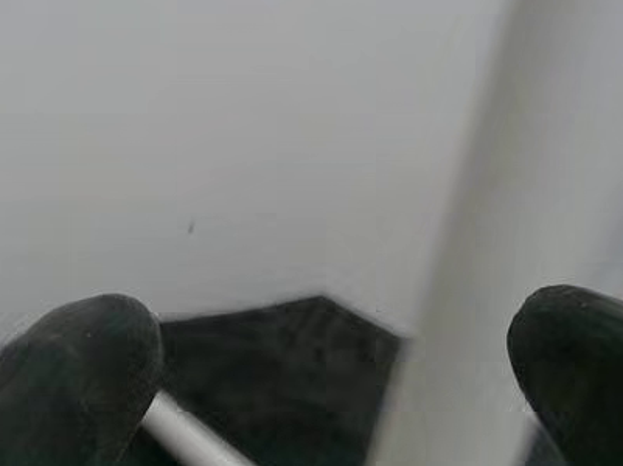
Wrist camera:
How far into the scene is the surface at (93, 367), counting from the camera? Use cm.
About 7.5 cm.
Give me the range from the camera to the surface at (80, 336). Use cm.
About 7.7 cm.
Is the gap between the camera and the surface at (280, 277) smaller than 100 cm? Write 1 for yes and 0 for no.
1
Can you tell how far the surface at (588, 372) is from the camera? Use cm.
About 8.2 cm.
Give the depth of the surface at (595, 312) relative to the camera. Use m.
About 0.087 m.
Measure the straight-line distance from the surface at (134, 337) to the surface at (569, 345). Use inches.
About 2.4 in.
